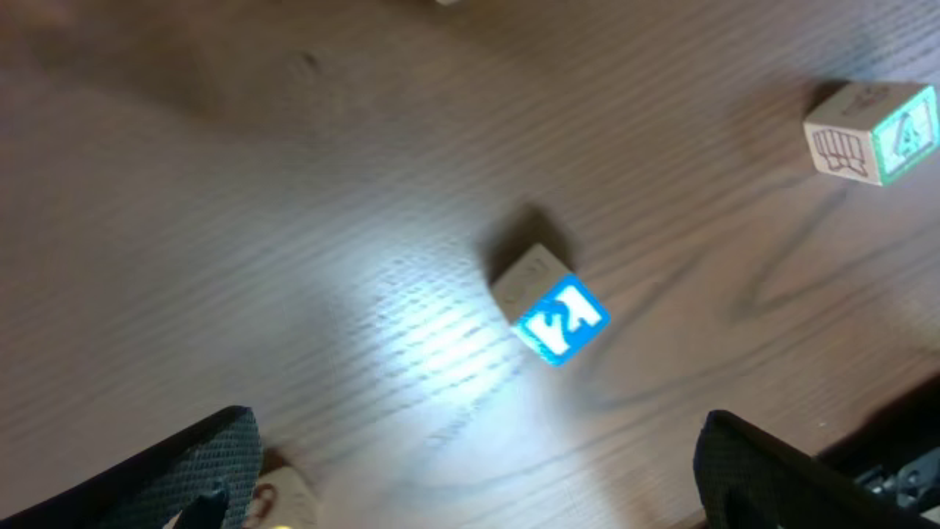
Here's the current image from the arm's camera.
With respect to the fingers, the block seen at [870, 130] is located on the right.
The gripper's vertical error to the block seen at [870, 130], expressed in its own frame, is 0.039 meters up.
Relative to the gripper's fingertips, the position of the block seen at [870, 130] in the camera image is higher.
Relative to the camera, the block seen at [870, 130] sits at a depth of 0.180 meters.
